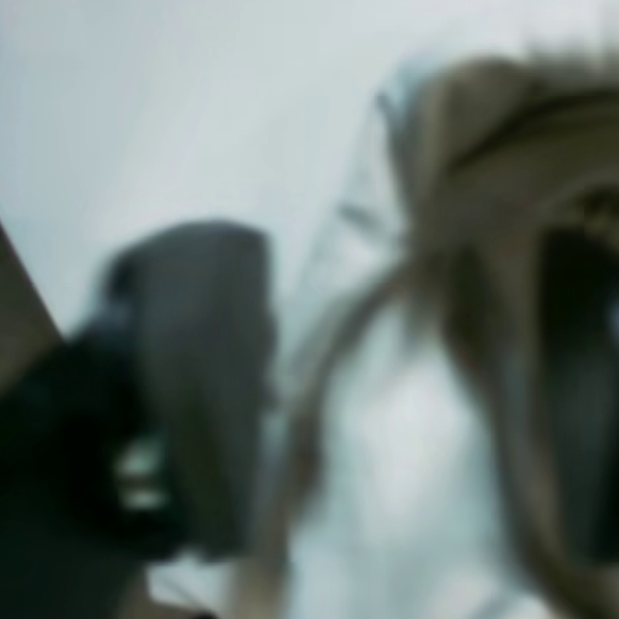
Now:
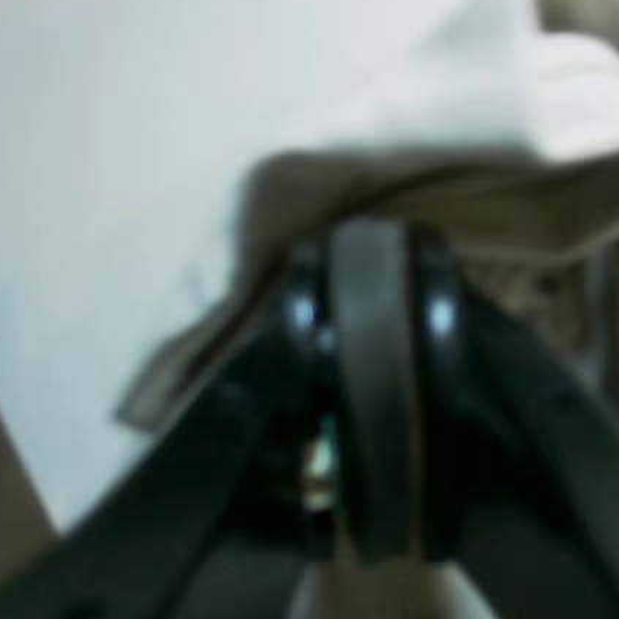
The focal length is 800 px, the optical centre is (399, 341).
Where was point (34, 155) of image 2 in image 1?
[107, 90]
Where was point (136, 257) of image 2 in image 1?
[222, 202]
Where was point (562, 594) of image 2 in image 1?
on the gripper
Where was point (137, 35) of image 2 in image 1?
out of view
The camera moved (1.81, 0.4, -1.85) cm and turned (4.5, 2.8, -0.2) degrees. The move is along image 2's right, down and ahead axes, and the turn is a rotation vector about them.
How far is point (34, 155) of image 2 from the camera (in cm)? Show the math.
Match in image 1: (107, 90)
Lens distortion: small
Corrected for the turn = (107, 90) rotated by (-4.5, -2.8, 0.2) degrees = (69, 152)
Parallax in x = 69 - 34 = 35 px
Pixels from centre = 69 - 399 = -330 px
Depth = (focal length * move right - pixels from centre * move ahead) / parallax = (800 * 1.81 - (-330) * (-1.85)) / 35 = (1448 - 610.5) / 35 = 837.5 / 35 = 23.9 cm
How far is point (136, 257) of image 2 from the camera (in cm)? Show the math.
Match in image 1: (222, 202)
Lens distortion: small
Corrected for the turn = (222, 202) rotated by (-4.5, -2.8, 0.2) degrees = (183, 264)
Parallax in x = 183 - 136 = 47 px
Pixels from centre = 183 - 399 = -216 px
Depth = (focal length * move right - pixels from centre * move ahead) / parallax = (800 * 1.81 - (-216) * (-1.85)) / 47 = (1448 - 399.6) / 47 = 1048.4 / 47 = 22.3 cm
